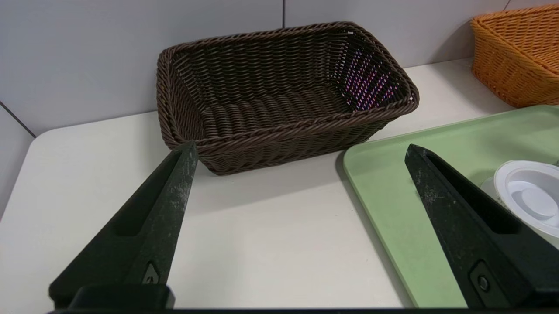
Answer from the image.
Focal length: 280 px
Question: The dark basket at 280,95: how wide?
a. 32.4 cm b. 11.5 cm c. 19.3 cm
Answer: c.

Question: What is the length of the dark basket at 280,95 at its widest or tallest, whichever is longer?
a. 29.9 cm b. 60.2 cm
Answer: a.

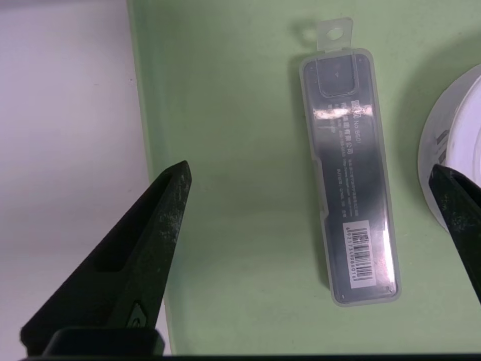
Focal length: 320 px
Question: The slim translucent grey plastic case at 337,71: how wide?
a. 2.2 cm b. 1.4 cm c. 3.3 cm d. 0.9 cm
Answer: c.

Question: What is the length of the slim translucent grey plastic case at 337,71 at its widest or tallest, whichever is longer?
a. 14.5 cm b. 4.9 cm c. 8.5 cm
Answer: a.

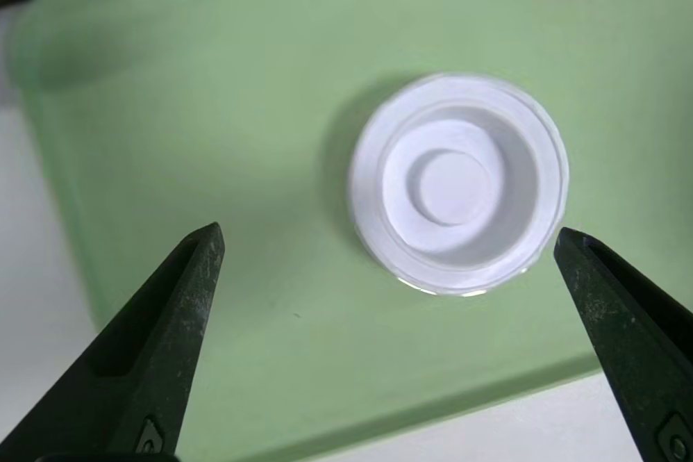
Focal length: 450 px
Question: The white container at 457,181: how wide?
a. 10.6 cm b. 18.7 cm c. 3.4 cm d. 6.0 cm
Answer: a.

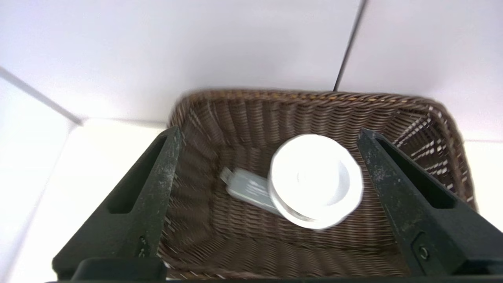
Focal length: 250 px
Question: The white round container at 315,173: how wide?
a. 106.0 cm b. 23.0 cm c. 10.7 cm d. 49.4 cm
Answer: c.

